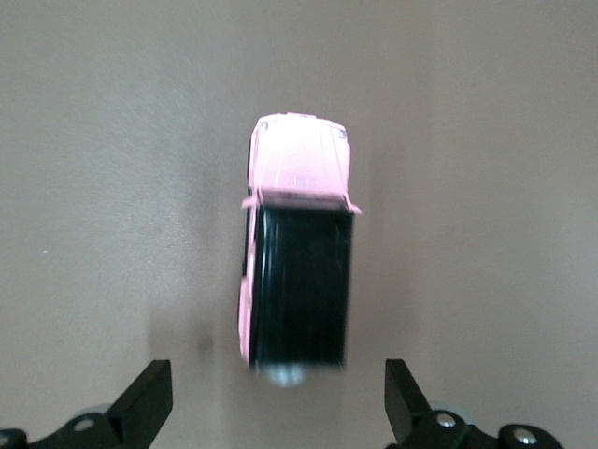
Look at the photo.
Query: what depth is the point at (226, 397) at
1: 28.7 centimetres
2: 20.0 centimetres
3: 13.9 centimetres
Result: 2
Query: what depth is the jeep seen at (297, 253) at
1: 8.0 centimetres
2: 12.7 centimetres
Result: 2
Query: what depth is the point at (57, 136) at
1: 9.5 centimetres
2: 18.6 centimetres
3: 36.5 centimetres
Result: 2
